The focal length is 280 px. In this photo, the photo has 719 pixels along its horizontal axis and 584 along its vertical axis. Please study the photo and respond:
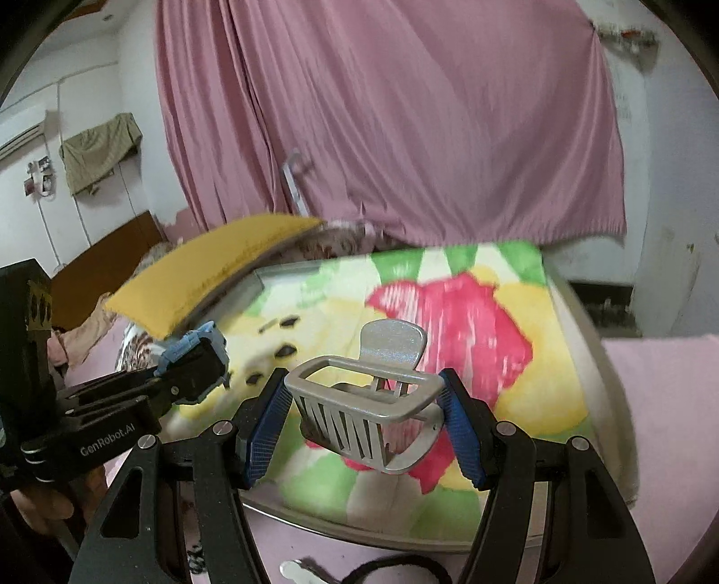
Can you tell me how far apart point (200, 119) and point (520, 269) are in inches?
70.65

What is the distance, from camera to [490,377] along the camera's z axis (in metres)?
0.177

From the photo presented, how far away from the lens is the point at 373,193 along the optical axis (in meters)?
1.228

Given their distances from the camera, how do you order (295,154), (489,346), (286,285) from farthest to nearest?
(295,154) → (286,285) → (489,346)

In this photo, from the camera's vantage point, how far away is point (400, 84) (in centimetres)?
83.9

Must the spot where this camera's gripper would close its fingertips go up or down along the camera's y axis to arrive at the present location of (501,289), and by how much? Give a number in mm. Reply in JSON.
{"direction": "up", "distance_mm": 50}

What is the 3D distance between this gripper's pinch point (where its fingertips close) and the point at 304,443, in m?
0.078

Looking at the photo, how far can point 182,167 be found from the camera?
4.577ft

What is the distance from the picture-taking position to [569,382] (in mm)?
149

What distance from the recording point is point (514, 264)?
0.800 feet

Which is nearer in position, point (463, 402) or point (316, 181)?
point (463, 402)

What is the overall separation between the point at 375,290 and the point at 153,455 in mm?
255

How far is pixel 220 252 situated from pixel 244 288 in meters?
0.332

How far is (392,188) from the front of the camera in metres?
1.176

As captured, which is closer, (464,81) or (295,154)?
(464,81)

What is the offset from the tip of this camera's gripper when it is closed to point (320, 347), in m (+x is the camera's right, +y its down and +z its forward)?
(-0.038, 0.003, 0.117)

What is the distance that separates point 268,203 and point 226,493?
1577 millimetres

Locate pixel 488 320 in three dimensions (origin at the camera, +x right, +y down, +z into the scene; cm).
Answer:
(11.1, 1.5, 22.2)

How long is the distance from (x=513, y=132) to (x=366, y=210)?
0.768m

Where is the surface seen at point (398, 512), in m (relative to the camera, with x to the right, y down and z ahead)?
(0.020, 0.111, 0.115)

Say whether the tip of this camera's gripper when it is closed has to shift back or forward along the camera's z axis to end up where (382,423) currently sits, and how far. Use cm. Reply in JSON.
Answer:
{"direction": "back", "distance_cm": 4.9}

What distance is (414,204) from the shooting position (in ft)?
3.890

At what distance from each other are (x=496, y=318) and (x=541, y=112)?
1.039 meters

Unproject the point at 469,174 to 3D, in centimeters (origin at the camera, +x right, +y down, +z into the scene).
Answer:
(44.5, -52.8, 98.7)

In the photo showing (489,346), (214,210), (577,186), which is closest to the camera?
(489,346)

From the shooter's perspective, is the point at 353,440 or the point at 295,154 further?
the point at 295,154

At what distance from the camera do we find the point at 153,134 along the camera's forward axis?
138.1 centimetres
